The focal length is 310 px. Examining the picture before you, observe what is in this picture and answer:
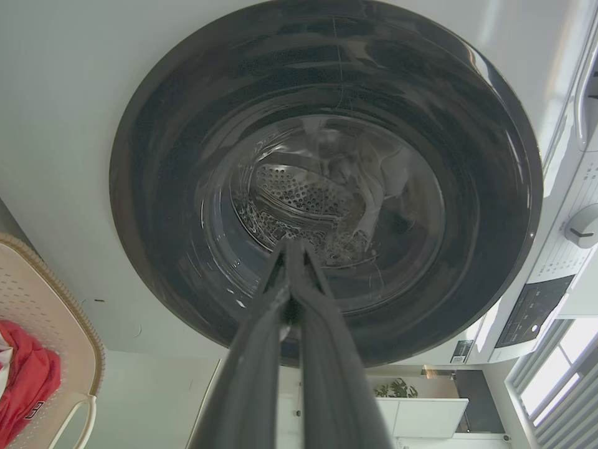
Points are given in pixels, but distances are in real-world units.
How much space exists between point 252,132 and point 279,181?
87 mm

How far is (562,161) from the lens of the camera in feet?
0.970

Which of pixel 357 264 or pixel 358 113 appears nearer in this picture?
pixel 358 113

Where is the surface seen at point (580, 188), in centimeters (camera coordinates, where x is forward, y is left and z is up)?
(31.2, -28.8, 3.7)

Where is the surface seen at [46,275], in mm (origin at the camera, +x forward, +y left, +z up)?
(328, 285, -58)

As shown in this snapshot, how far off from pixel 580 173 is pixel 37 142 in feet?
1.867

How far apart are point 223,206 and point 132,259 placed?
13.0 cm

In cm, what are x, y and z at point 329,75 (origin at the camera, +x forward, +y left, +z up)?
(24.8, -2.5, 12.2)

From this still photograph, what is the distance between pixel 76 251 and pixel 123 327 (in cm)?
17.5

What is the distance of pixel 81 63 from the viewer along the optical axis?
26.4 cm

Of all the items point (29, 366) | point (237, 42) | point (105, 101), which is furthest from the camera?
point (29, 366)

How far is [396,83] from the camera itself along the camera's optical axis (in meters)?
0.252

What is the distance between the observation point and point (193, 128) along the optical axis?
27.8 centimetres

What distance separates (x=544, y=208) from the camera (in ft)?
1.075

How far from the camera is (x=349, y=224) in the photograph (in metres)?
0.412

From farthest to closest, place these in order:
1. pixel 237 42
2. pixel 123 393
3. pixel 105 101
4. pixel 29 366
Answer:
pixel 123 393 > pixel 29 366 > pixel 105 101 > pixel 237 42

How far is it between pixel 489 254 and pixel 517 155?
115 millimetres

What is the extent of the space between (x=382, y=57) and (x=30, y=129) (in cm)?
36.3

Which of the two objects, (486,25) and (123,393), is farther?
(123,393)

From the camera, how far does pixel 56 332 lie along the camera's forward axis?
38.1cm

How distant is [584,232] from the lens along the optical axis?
326mm

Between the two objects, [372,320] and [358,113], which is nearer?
[358,113]

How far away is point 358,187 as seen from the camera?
37.7cm
